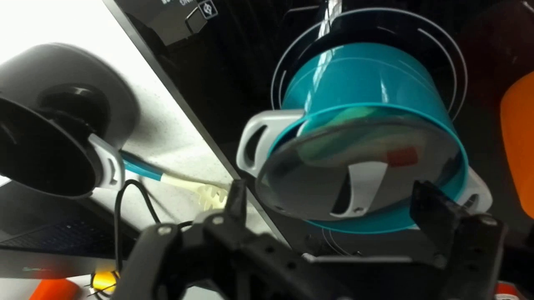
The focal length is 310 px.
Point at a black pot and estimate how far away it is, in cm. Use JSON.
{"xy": [69, 108], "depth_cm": 22.2}
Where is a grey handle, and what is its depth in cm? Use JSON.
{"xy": [275, 120], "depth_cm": 16.1}
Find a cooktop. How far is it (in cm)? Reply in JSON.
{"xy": [212, 43], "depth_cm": 22.7}
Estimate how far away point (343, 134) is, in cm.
14.0
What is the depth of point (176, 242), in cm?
10.3
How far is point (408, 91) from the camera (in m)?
0.153
